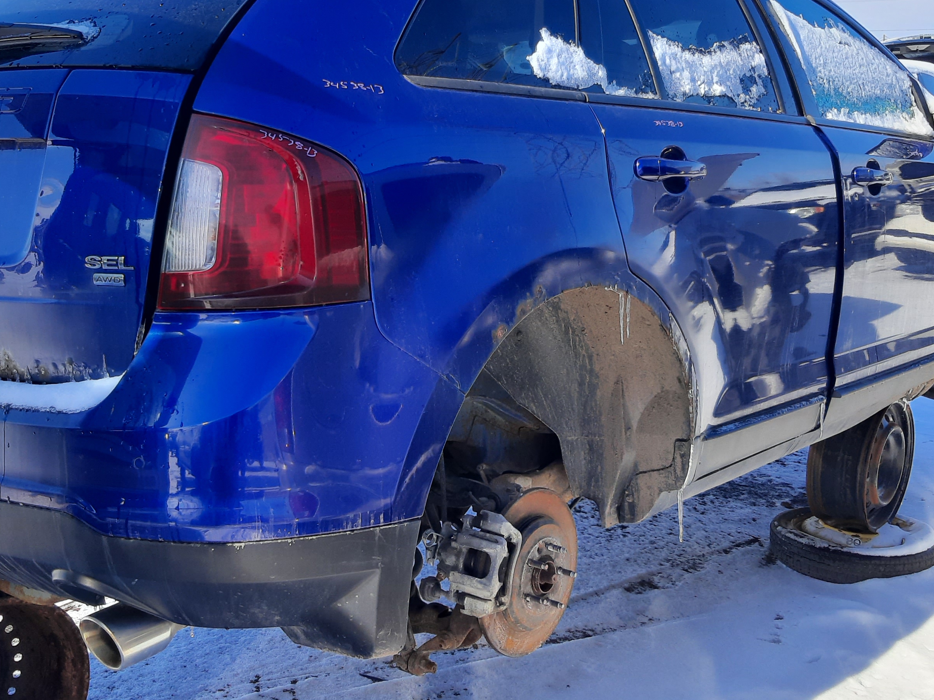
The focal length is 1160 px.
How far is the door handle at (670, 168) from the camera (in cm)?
225.1
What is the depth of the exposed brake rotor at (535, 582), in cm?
219.3
